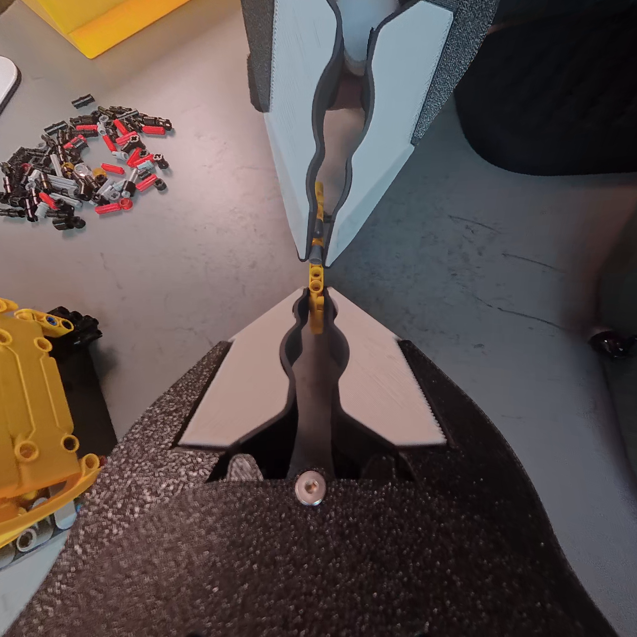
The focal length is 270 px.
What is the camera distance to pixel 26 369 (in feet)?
0.36

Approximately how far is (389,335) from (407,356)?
1.2cm

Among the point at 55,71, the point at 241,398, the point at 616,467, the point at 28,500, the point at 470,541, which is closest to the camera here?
the point at 470,541

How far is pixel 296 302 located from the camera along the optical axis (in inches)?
4.73

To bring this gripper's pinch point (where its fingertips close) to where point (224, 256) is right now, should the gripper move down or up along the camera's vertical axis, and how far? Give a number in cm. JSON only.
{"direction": "up", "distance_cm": 2.6}

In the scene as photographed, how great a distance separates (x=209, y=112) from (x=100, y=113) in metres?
0.09

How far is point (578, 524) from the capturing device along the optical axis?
0.13 metres

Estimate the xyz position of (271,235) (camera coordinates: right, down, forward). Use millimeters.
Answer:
(-31, -55, 179)

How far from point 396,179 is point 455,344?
0.12m

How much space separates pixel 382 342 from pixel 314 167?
0.08 metres

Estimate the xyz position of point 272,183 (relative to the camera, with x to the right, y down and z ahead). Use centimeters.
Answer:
(-3.3, -9.6, 19.1)

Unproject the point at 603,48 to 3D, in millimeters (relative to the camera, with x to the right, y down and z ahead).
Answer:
(198, -188, 186)

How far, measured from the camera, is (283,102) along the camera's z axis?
0.11m

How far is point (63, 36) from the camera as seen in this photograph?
243 mm

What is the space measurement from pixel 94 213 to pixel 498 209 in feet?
0.91

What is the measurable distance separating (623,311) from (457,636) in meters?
0.20

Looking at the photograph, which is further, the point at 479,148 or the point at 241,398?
the point at 479,148

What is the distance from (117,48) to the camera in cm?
23.7

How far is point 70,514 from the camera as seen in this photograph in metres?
0.11

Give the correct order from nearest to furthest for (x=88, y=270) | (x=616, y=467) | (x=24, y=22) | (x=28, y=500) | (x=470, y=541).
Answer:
1. (x=470, y=541)
2. (x=28, y=500)
3. (x=616, y=467)
4. (x=88, y=270)
5. (x=24, y=22)

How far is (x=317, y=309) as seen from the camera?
0.14m

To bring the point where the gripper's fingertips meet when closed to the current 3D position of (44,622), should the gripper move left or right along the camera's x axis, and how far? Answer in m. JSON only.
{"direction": "left", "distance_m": 0.040}

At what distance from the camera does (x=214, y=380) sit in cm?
8.0

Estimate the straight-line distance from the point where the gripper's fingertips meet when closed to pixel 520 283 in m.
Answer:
0.12

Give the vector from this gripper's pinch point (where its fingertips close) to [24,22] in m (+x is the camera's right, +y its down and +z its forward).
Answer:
(-0.276, -0.264, 0.099)

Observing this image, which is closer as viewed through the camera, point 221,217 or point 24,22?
point 221,217

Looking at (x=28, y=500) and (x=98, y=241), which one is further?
(x=98, y=241)
